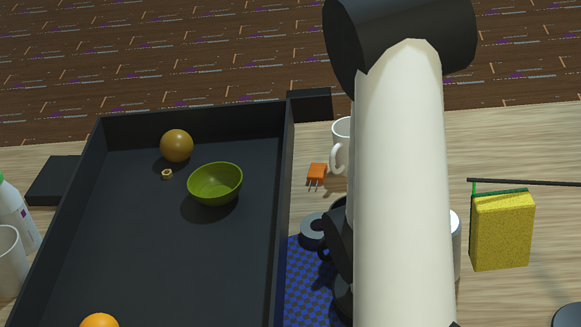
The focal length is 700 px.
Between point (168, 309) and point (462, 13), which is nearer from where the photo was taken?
point (462, 13)

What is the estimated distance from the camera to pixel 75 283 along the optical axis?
1170 millimetres

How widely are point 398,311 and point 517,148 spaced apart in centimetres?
87.0

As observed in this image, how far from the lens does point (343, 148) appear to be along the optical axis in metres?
1.260

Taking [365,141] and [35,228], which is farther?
[35,228]

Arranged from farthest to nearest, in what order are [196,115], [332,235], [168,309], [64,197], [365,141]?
[196,115]
[64,197]
[168,309]
[332,235]
[365,141]

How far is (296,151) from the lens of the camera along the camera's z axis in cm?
138.3

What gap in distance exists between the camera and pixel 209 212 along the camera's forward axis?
1.268 m

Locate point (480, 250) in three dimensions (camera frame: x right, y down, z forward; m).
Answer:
(0.221, 0.101, 0.811)

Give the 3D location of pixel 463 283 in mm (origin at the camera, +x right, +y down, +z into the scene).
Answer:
(264, 183, 1066)

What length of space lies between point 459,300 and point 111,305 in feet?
1.791

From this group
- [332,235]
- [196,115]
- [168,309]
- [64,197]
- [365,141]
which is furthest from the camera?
[196,115]

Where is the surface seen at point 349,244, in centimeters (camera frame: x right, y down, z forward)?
(7.7, 10.7, 91.3)

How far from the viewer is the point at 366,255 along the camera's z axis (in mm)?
549

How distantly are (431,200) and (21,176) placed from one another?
1.107m

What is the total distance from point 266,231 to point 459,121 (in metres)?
0.465

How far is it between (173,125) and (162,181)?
141 millimetres

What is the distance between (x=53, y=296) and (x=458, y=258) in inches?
25.89

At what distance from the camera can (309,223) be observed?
1.187m

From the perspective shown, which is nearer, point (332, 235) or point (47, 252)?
point (332, 235)

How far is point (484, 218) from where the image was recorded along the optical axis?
0.781m

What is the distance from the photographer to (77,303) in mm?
1134

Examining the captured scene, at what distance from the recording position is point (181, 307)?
1099mm
